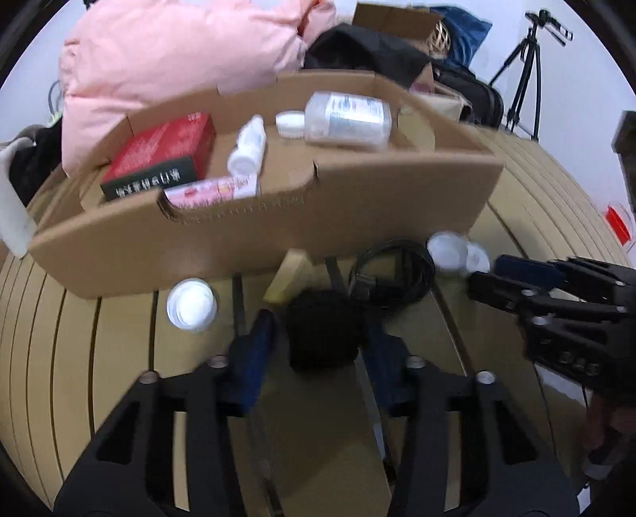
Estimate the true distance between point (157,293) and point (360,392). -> My estimate is 13.4 centimeters.
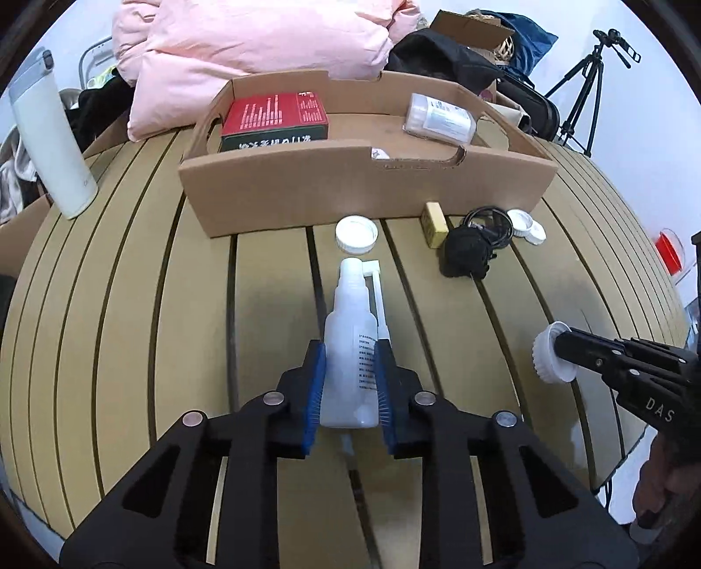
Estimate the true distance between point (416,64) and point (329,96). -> My estimate is 20.5 centimeters.
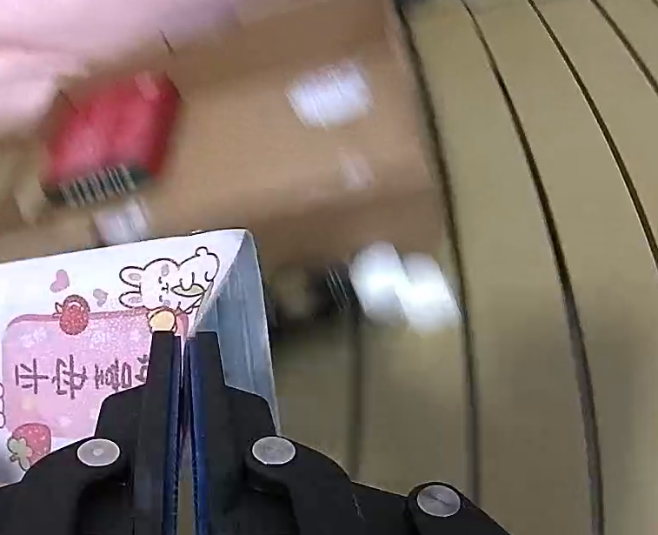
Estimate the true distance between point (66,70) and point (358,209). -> My estimate is 34.1 centimeters.
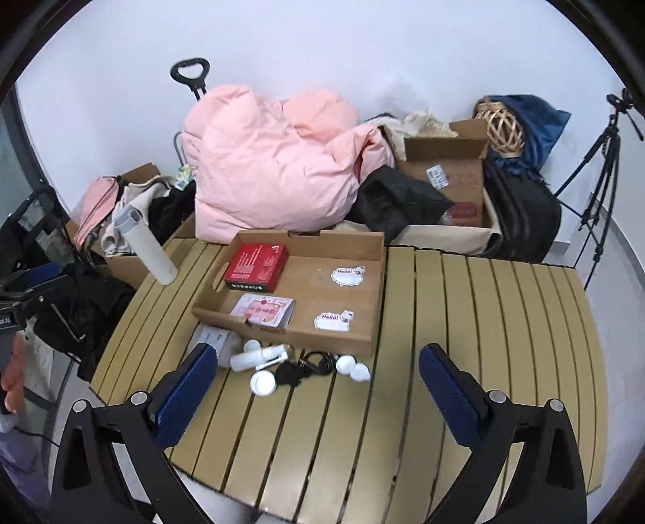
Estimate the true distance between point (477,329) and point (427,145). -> My estimate is 39.1 centimeters.
